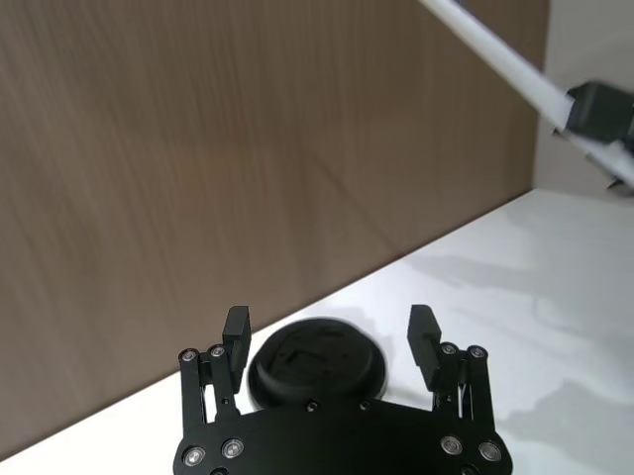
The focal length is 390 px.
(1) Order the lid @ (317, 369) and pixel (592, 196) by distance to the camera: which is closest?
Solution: the lid @ (317, 369)
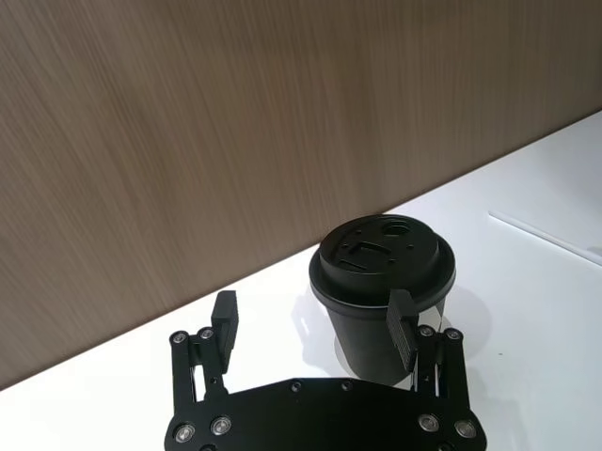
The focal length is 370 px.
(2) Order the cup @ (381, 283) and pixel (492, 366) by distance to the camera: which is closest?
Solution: the cup @ (381, 283)
